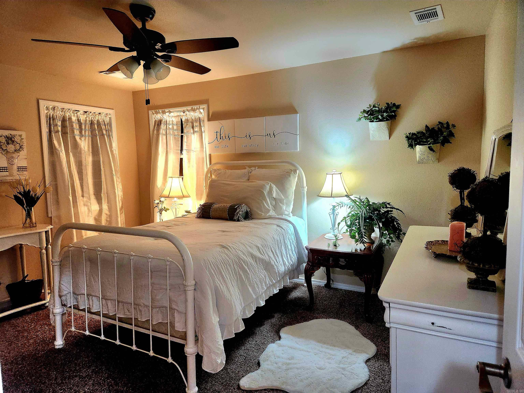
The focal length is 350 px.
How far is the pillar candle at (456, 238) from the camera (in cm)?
172.4
